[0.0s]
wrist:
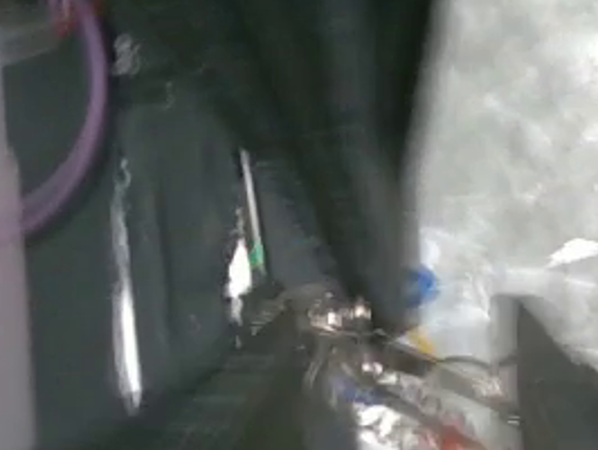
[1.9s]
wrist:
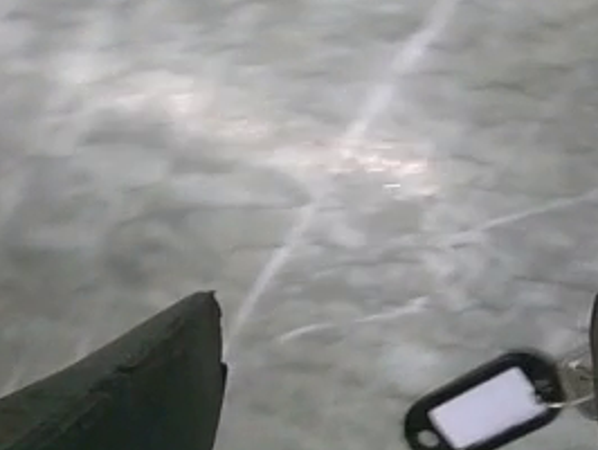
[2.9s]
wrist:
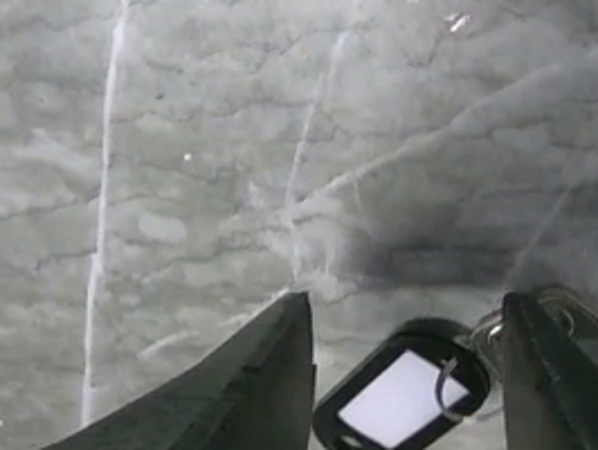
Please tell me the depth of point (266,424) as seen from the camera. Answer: 4.3 inches
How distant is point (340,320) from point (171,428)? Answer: 3.1 inches
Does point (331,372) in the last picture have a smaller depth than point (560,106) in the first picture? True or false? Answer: true
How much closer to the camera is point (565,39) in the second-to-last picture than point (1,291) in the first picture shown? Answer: 11.1 inches
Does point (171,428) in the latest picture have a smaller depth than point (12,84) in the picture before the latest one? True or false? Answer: true
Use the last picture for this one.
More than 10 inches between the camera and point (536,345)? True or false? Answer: false
